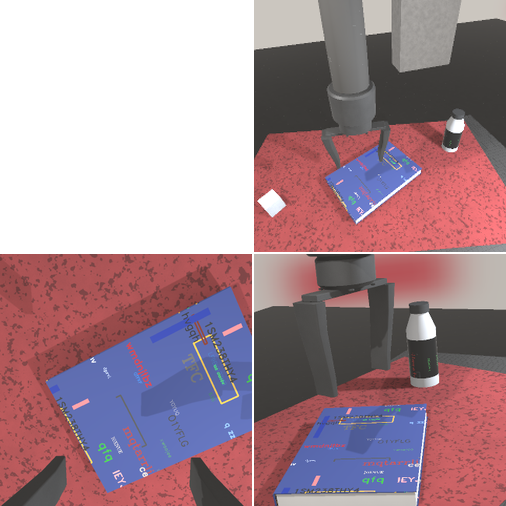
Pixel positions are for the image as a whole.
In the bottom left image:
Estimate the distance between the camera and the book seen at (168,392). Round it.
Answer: Around 0.23 metres.
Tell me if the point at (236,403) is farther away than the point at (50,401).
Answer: No.
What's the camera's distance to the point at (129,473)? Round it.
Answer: Around 0.24 metres.
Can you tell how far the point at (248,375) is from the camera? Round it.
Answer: Around 0.22 metres.
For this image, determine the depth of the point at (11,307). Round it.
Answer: Around 0.25 metres.
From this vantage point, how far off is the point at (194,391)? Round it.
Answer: Around 0.22 metres.
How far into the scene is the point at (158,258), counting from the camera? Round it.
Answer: Around 0.23 metres.
